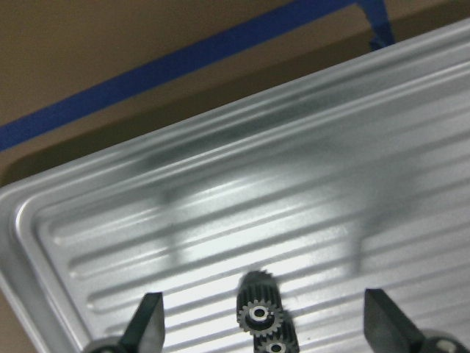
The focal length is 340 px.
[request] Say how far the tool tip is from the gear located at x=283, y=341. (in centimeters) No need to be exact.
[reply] 2 cm.
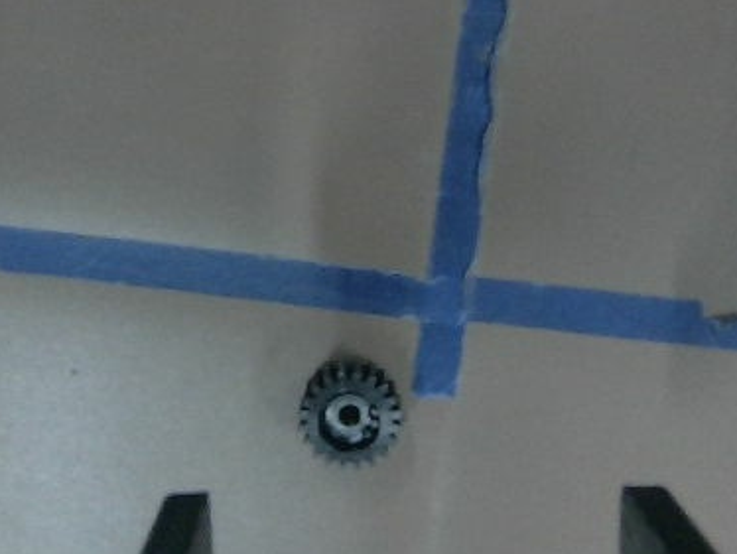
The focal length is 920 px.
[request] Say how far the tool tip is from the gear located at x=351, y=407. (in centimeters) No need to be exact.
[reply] 4 cm.
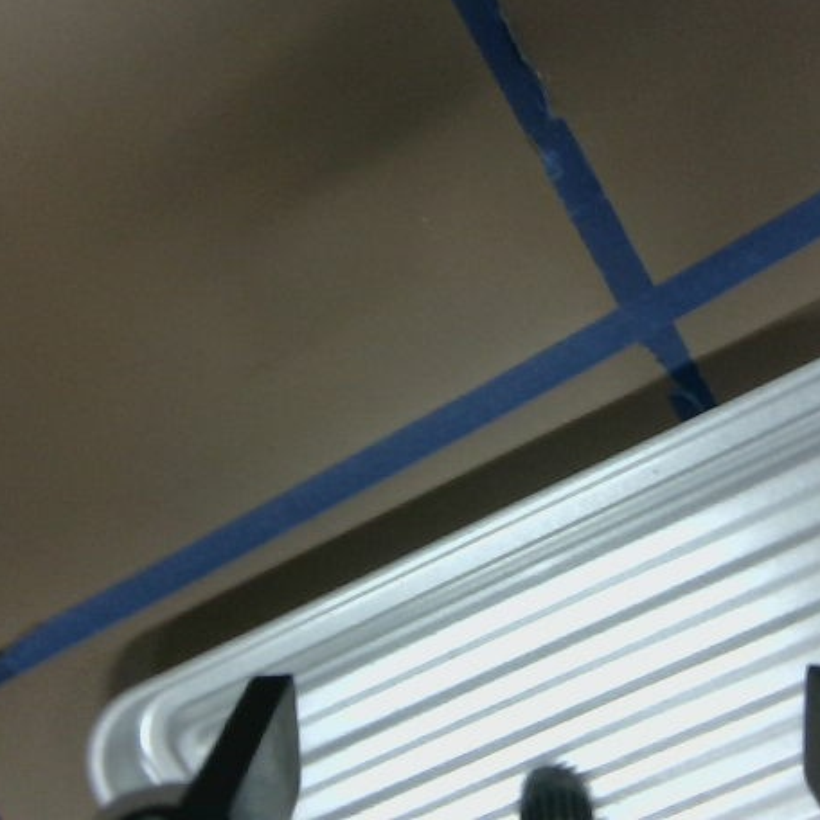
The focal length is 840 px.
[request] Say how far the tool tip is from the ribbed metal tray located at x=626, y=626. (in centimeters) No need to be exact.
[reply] 7 cm.
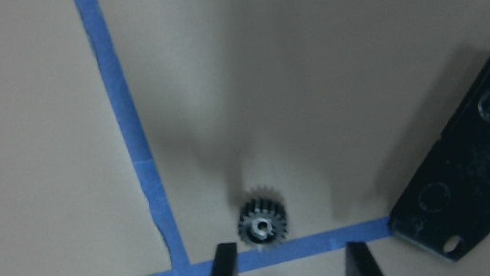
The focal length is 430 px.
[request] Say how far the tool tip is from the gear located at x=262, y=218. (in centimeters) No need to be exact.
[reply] 3 cm.
